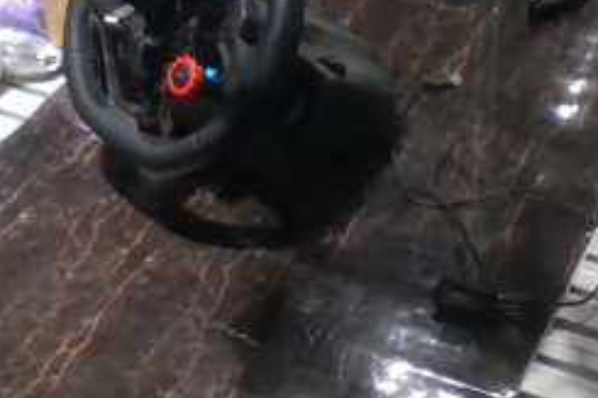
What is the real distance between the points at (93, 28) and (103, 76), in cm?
3.5
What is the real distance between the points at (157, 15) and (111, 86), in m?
0.056
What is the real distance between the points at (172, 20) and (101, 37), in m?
0.053
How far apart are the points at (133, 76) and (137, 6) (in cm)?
4.5
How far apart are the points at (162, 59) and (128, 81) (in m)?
0.034
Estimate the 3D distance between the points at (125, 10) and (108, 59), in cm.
3.3
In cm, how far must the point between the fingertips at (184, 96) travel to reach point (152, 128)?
5.0
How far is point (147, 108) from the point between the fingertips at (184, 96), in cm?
5.6
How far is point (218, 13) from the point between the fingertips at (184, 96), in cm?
6.5
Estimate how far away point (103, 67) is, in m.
0.745
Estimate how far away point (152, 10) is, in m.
0.742
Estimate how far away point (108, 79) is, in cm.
75.4
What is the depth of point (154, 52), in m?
0.756
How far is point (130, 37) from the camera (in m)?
0.727
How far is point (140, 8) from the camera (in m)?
0.734
